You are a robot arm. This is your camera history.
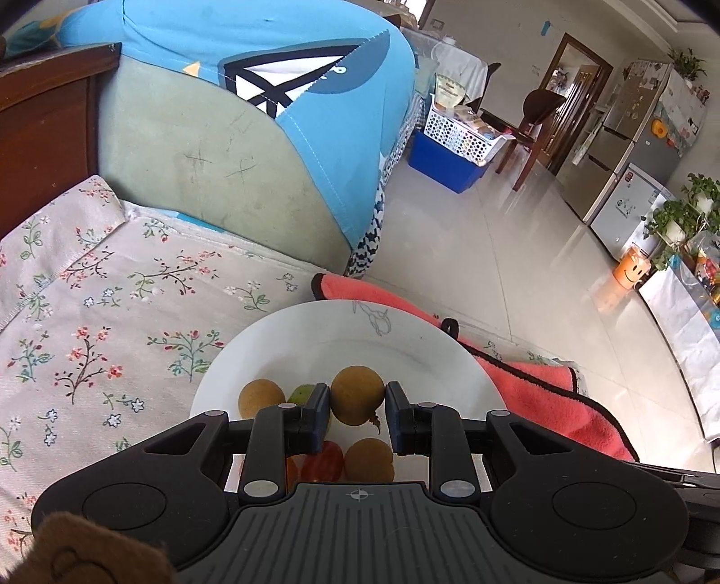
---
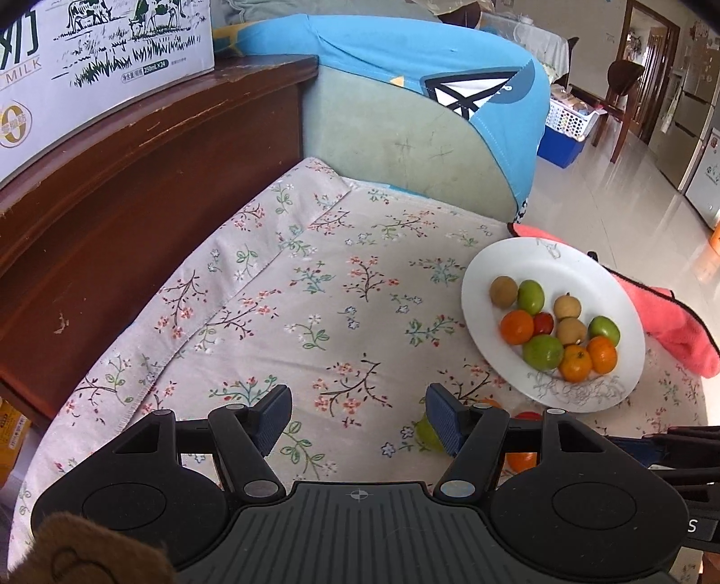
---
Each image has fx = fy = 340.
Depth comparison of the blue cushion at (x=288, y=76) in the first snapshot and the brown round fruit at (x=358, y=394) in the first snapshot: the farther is the blue cushion.
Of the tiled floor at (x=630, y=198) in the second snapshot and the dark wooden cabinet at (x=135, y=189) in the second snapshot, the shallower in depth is the dark wooden cabinet.
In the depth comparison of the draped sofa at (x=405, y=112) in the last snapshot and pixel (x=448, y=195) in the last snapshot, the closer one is the draped sofa at (x=405, y=112) in the last snapshot.
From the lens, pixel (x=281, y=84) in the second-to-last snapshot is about 21.7 centimeters away.
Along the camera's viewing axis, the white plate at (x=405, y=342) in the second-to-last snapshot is 24.7 centimeters out.
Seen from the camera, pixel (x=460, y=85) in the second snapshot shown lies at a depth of 31.6 centimeters.
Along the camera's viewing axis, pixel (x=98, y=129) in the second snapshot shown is 15.8 centimeters out.
